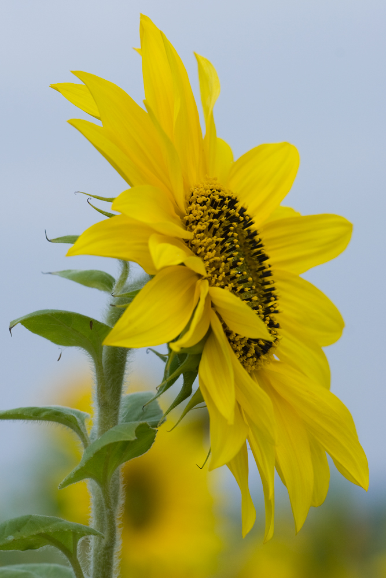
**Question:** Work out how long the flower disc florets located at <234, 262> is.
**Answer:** 6.2 centimeters.

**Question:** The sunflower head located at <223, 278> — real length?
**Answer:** 16.4 centimeters.

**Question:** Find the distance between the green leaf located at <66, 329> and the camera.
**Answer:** 28.3 centimeters.

